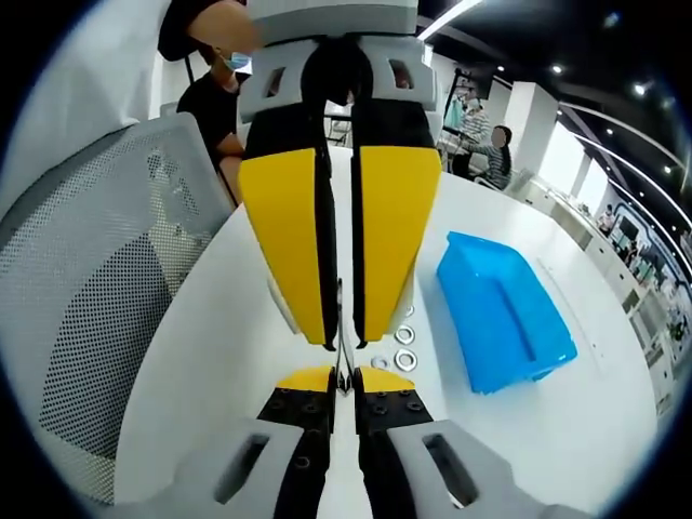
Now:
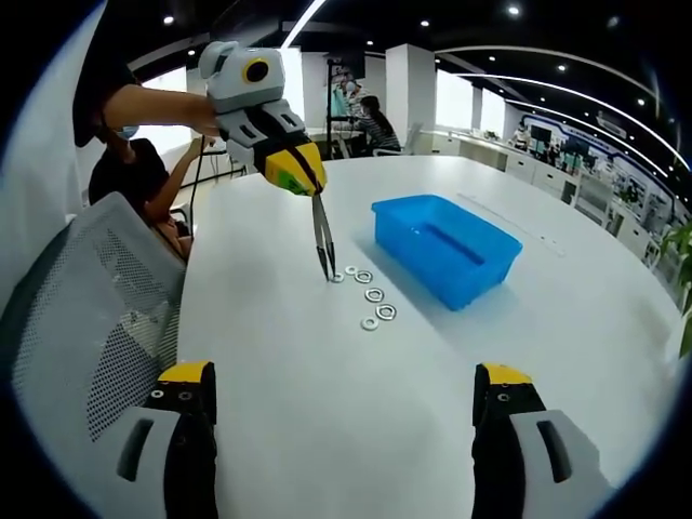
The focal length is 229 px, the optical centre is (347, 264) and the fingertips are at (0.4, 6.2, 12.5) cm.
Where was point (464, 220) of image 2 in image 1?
[534, 291]
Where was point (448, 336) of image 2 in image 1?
[453, 417]
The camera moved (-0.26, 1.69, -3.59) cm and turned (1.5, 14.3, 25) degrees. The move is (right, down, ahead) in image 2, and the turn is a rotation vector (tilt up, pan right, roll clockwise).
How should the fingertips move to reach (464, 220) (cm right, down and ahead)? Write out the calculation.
Match in image 1: (534, 291)
Lens distortion: too large to triangulate
Depth by eye ≈ 28.3 cm
Right of the camera ≈ 16.2 cm
Down from the camera ≈ -6.1 cm
From the fingertips = (right, down, depth) - fingertips = (16.2, -6.1, 28.3) - (0.4, 6.2, 12.5) = (15.8, -12.3, 15.8) cm
Would the fingertips close on that exact spot? no
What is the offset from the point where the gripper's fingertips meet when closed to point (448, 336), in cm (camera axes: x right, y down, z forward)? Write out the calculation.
Match in image 1: (453, 417)
Lens distortion: too large to triangulate
Depth by eye ≈ 18.2 cm
Right of the camera ≈ 9.0 cm
Down from the camera ≈ 6.5 cm
From the fingertips = (right, down, depth) - fingertips = (9.0, 6.5, 18.2) - (0.4, 6.2, 12.5) = (8.6, 0.3, 5.7) cm
Would the fingertips close on that exact spot? no
